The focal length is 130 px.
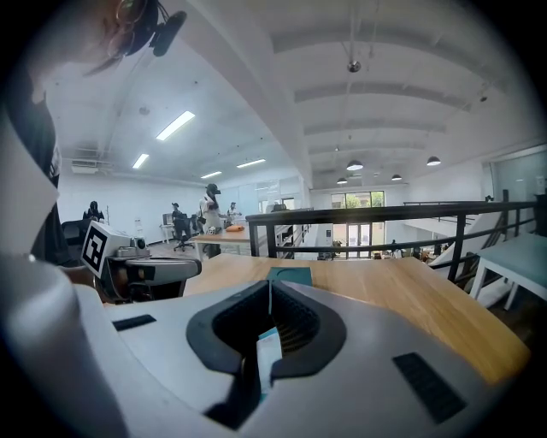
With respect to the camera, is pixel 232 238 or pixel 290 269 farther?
pixel 232 238

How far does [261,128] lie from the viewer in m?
3.869

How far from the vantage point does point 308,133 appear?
3.952 m

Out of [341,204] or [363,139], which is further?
[341,204]

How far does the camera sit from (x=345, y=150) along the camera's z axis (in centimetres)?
470.2

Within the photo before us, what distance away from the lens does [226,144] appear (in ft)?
15.016

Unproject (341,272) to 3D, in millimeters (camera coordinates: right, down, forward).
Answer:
(321, 251, 529)

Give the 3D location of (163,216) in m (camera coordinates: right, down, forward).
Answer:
(-4.783, -0.081, 4.779)

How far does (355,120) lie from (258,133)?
3282 millimetres

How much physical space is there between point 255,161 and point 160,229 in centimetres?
540.7

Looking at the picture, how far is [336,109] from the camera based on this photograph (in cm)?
280.2

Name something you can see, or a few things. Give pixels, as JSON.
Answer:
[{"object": "black railing", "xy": [393, 211]}]

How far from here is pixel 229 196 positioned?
6.591 metres

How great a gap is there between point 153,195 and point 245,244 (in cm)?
632.9

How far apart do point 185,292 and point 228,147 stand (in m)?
5.654

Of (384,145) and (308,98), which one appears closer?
(308,98)

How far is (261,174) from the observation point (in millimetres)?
6143

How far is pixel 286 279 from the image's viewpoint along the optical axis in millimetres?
402
